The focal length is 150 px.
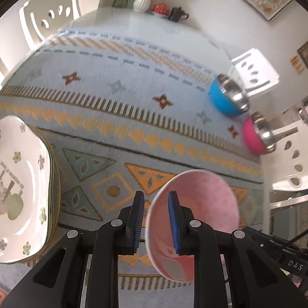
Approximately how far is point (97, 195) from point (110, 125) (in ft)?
0.360

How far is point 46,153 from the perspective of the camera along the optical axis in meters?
0.128

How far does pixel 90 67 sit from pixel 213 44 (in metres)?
0.769

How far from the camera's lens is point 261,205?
286mm

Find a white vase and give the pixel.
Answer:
(141,5)

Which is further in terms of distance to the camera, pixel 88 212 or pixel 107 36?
pixel 107 36

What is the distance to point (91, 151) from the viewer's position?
0.654 ft

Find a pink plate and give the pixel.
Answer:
[199, 210]

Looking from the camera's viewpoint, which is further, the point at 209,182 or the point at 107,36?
the point at 107,36

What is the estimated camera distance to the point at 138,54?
32.2cm

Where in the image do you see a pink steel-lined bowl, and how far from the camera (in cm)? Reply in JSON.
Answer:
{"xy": [257, 135], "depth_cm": 27.7}

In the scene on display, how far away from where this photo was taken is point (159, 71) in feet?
1.045

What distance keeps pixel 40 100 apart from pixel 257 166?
20.77 inches

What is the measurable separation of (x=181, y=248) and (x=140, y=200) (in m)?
0.047

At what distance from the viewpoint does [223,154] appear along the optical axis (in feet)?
0.947

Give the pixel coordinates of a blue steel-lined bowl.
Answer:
(228, 97)

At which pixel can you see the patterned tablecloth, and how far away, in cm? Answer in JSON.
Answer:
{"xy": [118, 113], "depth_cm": 23.7}

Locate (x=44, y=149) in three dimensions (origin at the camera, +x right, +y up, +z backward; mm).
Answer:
(-121, 6, -128)

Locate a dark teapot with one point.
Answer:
(177,14)

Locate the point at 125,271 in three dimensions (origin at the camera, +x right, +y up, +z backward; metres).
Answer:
(-0.041, -0.163, -0.152)

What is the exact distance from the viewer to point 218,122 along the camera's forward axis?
0.321m

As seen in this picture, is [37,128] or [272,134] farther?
[272,134]

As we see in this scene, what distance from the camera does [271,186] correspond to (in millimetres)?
491
